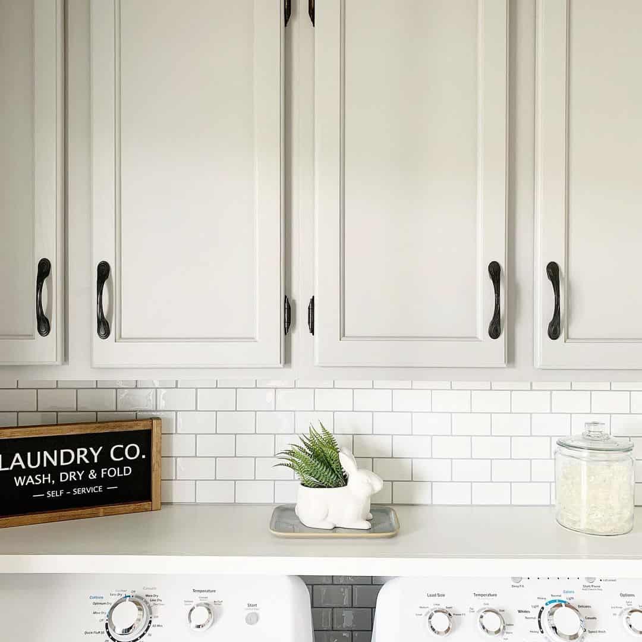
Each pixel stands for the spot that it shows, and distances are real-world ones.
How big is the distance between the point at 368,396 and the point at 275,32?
91 cm

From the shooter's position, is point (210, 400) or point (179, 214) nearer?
point (179, 214)

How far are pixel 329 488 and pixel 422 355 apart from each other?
0.38 m

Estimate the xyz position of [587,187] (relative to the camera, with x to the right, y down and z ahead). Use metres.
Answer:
(0.57, -0.29, 1.25)

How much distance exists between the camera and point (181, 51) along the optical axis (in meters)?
1.25

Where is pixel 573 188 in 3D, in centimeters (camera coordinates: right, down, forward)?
(54, -28, 125)

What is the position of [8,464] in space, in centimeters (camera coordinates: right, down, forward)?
(-73, 34, 137)

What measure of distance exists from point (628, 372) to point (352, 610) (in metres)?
0.92

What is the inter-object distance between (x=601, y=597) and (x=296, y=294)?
2.92 feet

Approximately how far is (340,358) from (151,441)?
0.58 metres

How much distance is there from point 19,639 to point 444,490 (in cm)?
104

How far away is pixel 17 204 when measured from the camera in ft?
4.10

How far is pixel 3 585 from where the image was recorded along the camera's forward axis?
1196 mm

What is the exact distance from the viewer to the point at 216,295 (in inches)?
49.8

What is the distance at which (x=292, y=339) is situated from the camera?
128cm

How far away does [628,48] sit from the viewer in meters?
1.24

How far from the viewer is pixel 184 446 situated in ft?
5.14

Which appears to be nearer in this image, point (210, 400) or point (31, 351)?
point (31, 351)

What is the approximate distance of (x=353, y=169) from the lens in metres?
1.25

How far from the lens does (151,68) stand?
125 centimetres
